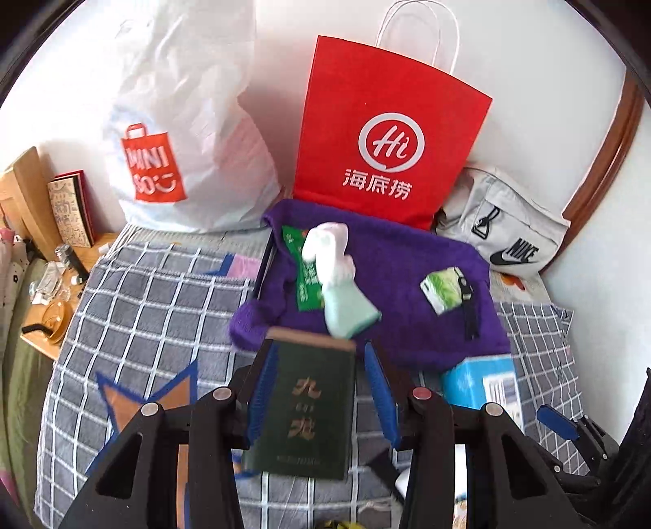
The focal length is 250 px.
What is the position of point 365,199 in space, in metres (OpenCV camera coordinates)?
(0.063, -0.121, 0.343)

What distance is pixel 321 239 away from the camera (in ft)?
0.957

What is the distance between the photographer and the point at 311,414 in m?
0.167

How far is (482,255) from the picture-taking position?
0.384 metres

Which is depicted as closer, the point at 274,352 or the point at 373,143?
the point at 274,352

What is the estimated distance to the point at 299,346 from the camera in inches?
7.83

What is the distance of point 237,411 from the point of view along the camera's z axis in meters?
0.071

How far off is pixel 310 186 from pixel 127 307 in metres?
0.294

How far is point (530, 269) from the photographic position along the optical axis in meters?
0.397

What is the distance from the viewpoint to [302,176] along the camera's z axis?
325mm

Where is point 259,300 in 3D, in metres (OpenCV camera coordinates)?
(-0.064, 0.018, 0.255)

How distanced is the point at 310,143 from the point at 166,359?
304mm

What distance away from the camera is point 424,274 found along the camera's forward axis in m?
0.353

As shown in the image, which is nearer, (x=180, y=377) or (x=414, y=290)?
(x=180, y=377)

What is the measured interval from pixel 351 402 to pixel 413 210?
0.947 ft

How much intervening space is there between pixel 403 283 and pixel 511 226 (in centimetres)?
23.8

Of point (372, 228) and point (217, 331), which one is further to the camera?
point (372, 228)

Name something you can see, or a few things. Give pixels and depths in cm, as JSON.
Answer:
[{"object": "checked bed", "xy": [143, 309], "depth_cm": 24.2}, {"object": "dark green hardcover book", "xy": [309, 411], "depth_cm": 16.8}]
